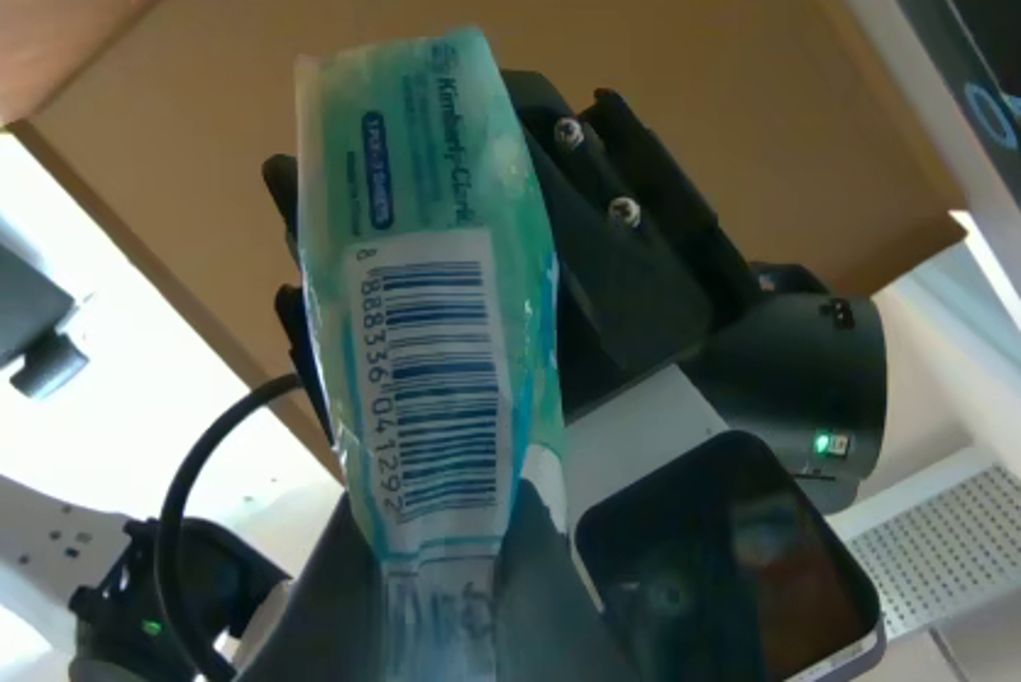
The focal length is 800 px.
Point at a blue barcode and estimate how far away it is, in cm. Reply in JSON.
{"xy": [440, 387], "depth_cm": 7.5}
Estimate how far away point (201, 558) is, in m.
0.43
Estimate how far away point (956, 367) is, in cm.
130.8
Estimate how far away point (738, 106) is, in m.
0.85
